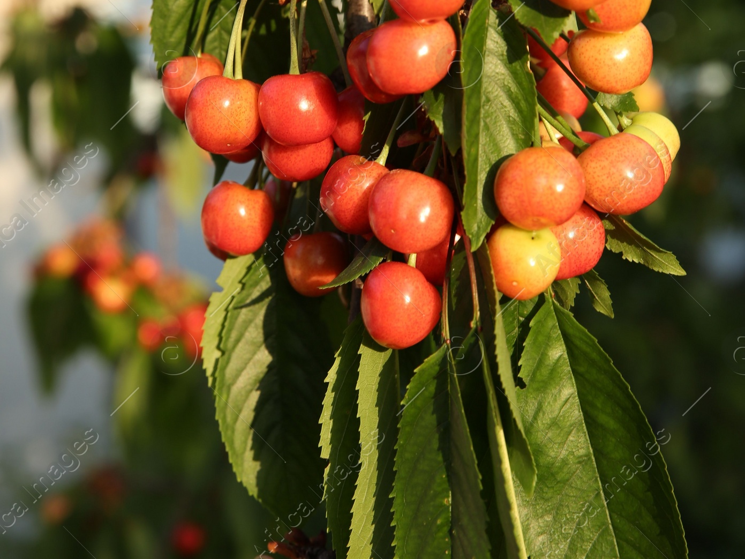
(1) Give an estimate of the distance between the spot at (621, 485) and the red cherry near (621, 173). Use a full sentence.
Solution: From the spot at (621, 485) to the red cherry near (621, 173) it is 7.2 centimetres.
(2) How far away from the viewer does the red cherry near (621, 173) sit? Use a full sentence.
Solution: In this image, the depth of the red cherry near (621, 173) is roughly 30.0 centimetres.
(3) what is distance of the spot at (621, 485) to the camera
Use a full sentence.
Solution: The spot at (621, 485) appears at a camera distance of 30.8 centimetres.
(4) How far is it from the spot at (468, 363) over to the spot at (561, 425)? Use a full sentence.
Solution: In the real scene, the spot at (468, 363) and the spot at (561, 425) are separated by 3.0 centimetres, point to point.
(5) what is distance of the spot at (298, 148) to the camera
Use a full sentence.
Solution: The spot at (298, 148) sits 32.8 centimetres from the camera.
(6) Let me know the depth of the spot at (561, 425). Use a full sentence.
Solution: From the viewpoint of this photo, the spot at (561, 425) is 31.1 centimetres away.
